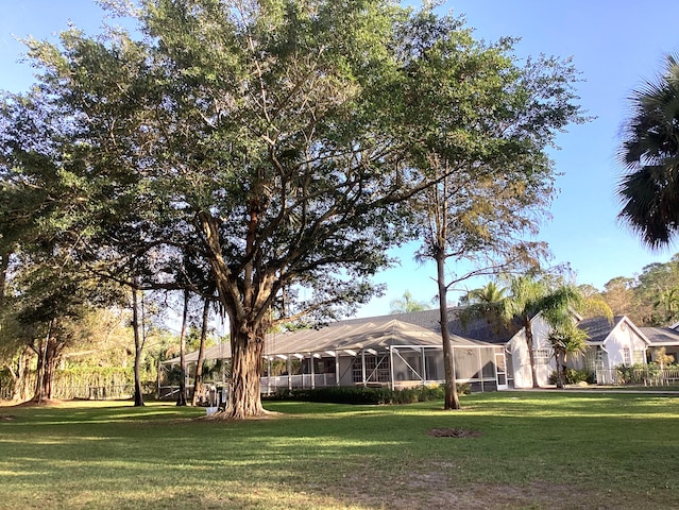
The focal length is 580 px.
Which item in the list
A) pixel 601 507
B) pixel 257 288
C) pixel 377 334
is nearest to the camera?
pixel 601 507

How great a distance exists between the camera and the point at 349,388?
2772cm

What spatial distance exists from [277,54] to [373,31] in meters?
2.11

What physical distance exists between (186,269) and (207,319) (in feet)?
28.4

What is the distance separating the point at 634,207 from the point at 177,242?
42.9 ft

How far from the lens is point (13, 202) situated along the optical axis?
13657mm

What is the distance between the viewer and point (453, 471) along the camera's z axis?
845cm

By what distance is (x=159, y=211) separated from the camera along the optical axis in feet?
48.6

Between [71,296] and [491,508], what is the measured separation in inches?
741

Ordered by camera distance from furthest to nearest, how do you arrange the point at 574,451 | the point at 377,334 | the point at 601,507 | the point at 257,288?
the point at 377,334 → the point at 257,288 → the point at 574,451 → the point at 601,507

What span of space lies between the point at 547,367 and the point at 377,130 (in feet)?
90.6

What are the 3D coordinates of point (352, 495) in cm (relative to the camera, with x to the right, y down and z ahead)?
(15, 282, 684)

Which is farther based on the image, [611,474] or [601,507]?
[611,474]

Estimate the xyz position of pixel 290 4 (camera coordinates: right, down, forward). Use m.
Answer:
(-1.02, -5.21, 12.16)

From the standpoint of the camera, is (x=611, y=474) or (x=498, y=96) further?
(x=498, y=96)

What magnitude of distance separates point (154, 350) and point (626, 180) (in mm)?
52277

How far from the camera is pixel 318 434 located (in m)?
13.8

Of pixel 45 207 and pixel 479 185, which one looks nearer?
pixel 45 207

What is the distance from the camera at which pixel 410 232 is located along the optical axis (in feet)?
65.5

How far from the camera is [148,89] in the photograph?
42.7 ft

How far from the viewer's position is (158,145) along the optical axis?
1466cm

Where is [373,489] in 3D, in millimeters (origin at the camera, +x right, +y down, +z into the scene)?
(420, 2891, 7211)

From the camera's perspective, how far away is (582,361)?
37170 millimetres
